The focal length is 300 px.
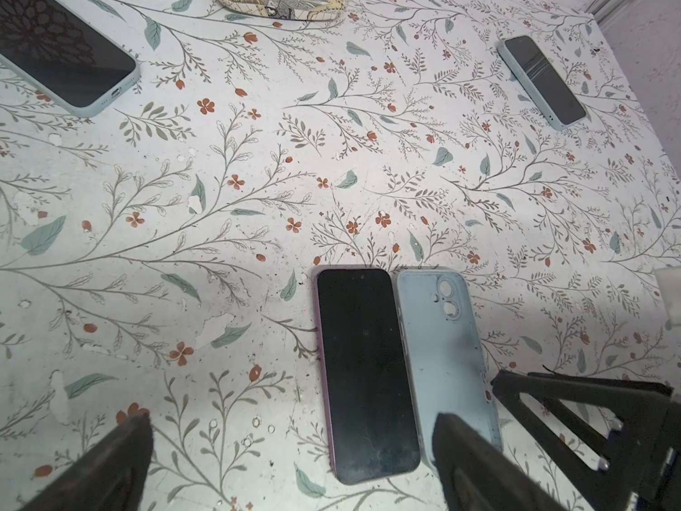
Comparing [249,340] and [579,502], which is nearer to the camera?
[249,340]

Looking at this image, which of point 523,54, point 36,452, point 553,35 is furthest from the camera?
point 553,35

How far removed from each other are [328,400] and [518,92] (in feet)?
1.586

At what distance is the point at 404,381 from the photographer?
0.832 ft

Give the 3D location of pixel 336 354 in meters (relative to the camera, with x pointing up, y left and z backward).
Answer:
(-0.071, 0.005, -0.235)

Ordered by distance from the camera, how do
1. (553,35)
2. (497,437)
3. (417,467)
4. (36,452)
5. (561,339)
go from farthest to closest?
(553,35)
(561,339)
(497,437)
(417,467)
(36,452)

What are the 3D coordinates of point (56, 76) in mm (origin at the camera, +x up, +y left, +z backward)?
(135, 228, -214)

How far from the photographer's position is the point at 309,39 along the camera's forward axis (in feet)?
1.153

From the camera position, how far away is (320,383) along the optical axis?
0.762 ft

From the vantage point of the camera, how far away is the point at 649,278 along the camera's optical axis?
0.444 m

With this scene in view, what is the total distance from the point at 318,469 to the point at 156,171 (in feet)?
0.811

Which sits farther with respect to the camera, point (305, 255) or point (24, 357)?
point (305, 255)

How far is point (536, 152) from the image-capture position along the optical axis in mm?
444

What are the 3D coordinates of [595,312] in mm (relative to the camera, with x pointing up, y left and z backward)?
(-60, -279, -382)

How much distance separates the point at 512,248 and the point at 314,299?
0.240 metres

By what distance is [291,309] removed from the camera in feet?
0.793

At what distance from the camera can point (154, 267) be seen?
209 mm

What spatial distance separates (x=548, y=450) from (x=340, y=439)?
13.3cm

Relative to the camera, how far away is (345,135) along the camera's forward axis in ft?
1.064

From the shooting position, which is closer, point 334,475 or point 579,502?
point 334,475

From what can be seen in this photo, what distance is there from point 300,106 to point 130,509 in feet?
1.037

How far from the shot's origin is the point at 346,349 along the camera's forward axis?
240 mm

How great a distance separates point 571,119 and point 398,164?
1.021 feet
